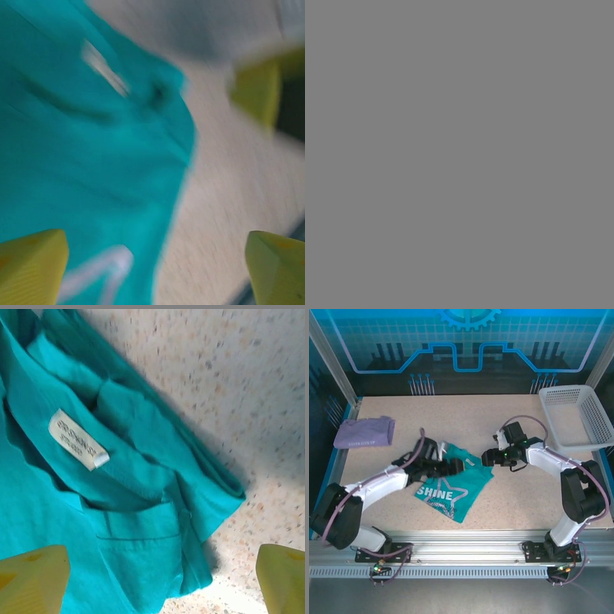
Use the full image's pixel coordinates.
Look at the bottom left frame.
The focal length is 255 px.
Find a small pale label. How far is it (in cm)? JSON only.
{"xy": [78, 440], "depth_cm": 15.8}
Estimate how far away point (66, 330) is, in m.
0.175
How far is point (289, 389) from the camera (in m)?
0.132
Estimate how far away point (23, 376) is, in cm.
17.5
